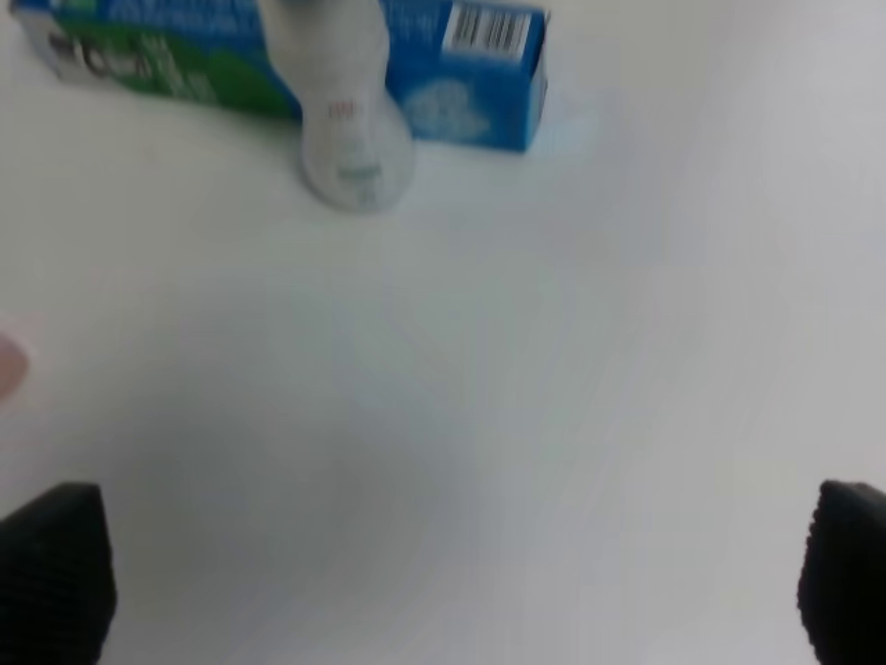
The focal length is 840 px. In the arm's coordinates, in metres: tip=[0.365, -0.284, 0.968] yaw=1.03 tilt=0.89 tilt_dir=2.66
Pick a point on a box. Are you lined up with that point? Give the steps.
Box: at (472, 56)
Where the gripper would land if it went straight down: below the image
Gap right in the image ~ 0.007 m
Gap up in the image ~ 0.253 m
Image right, in the arm's axes = (cos(yaw), sin(yaw)) = (cos(1.03), sin(1.03)) = (0.515, 0.857)
Image up, in the arm's axes = (-sin(yaw), cos(yaw)) = (-0.857, 0.515)
Move = gap right * image right + gap up * image up = 0.007 * (0.515, 0.857) + 0.253 * (-0.857, 0.515) = (-0.213, 0.136) m
Goal = tip + move = (0.365, -0.284) + (-0.213, 0.136) = (0.152, -0.148) m
Length of the move = sqrt((-0.213)**2 + 0.136**2) = 0.253 m
Lined up (within 0.02 m)? 0.253 >= 0.02, so no
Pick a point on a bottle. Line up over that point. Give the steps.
Bottle: at (353, 132)
Where the gripper would land if it went straight down: below the image
Gap right in the image ~ -0.044 m
Gap up in the image ~ 0.211 m
Image right, in the arm's axes = (cos(yaw), sin(yaw)) = (cos(1.03), sin(1.03)) = (0.515, 0.857)
Image up, in the arm's axes = (-sin(yaw), cos(yaw)) = (-0.857, 0.515)
Move = gap right * image right + gap up * image up = -0.044 * (0.515, 0.857) + 0.211 * (-0.857, 0.515) = (-0.203, 0.071) m
Goal = tip + move = (0.365, -0.284) + (-0.203, 0.071) = (0.162, -0.213) m
Length of the move = sqrt((-0.203)**2 + 0.071**2) = 0.215 m
Lined up to begin with (within 0.02 m)? 0.215 >= 0.02, so no
